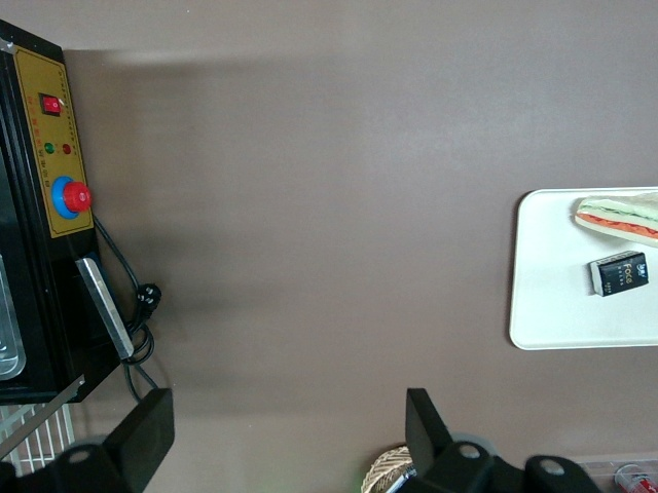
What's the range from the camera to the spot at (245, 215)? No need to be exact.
Looks like 591 mm.
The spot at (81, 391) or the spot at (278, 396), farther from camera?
The spot at (278, 396) sits farther back.
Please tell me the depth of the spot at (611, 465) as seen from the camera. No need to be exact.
About 685 mm from the camera.
